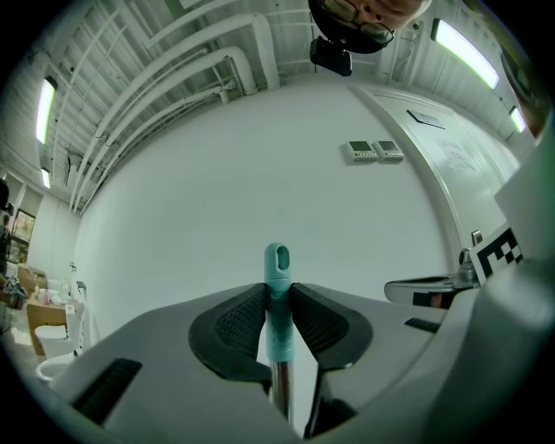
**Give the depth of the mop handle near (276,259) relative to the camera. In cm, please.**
About 10.4 centimeters from the camera.

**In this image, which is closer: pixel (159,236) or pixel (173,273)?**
The nearer one is pixel (173,273).

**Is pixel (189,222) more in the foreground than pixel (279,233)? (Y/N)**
N.

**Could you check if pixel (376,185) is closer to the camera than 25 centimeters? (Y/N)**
N.

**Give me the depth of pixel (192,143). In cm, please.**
58.8 centimeters, roughly.

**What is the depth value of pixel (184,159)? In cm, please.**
Roughly 54.7 centimeters.

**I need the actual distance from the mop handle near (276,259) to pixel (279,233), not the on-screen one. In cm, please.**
That's roughly 22.0 centimeters.

